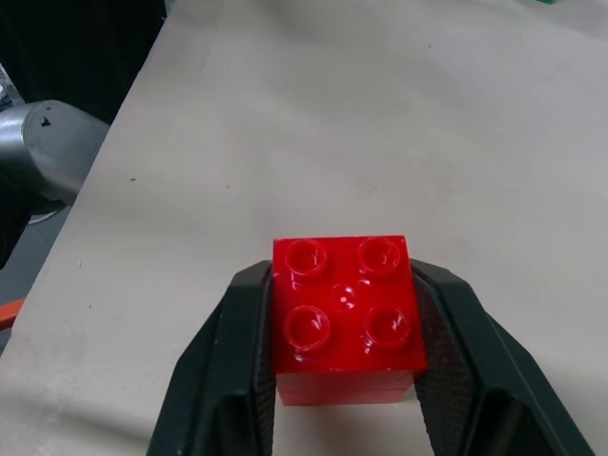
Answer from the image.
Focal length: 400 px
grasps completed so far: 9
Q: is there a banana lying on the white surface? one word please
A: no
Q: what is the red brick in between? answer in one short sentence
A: the red brick is between the two dark gripper fingers.
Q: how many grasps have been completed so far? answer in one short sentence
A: 9 grasps have been completed so far.
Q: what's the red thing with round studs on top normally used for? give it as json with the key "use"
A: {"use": "building things by snapping it together with other toy bricks"}
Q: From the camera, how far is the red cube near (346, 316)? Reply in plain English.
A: Approximately 80 mm.
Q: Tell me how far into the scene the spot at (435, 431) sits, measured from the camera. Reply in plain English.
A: Around 73 mm.
